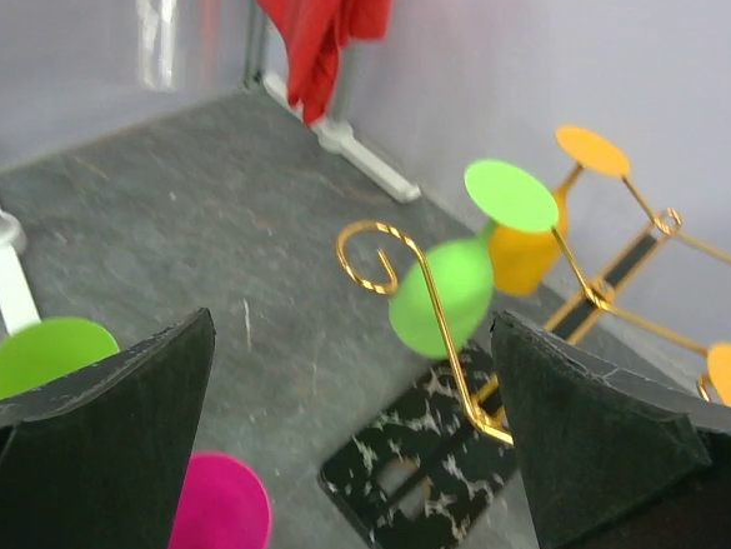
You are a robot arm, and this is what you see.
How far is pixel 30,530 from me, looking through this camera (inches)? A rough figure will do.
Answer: I'd say 3in.
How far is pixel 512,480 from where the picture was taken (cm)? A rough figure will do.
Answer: I'd estimate 53cm.
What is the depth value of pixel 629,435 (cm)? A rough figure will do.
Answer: It's 8cm away.
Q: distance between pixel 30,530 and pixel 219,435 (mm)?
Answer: 445mm
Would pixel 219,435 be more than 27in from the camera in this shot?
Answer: No.
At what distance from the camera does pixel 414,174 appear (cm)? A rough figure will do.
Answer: It's roughly 81cm from the lens.
